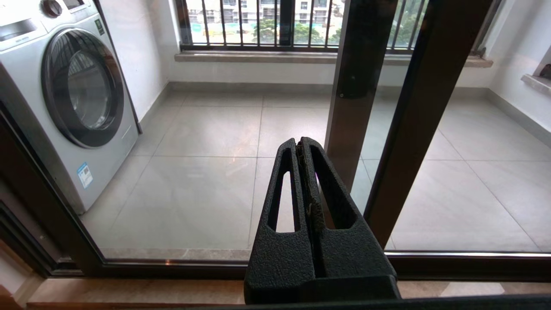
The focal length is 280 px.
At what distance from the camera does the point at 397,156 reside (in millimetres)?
670

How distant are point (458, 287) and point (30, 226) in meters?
1.512

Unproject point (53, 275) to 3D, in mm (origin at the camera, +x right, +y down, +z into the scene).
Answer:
(-792, 439, 985)

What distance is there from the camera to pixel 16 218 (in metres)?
0.864

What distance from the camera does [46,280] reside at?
38.12 inches

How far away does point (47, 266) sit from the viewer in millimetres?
978

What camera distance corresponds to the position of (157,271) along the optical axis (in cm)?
98.2

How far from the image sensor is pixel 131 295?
93.0 centimetres

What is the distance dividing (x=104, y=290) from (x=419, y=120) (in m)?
1.099

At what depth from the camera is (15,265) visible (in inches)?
35.07

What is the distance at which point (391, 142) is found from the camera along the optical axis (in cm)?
64.1

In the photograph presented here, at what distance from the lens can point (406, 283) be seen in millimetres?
1011

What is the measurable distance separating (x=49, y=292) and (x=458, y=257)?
4.591 ft

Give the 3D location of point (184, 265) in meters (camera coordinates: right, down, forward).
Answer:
(-0.312, 0.385, 0.947)

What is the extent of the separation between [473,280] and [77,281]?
1442 millimetres

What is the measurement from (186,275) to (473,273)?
3.474ft

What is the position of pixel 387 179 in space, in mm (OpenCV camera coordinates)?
(294, 69, 725)

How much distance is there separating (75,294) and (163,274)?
11.17 inches
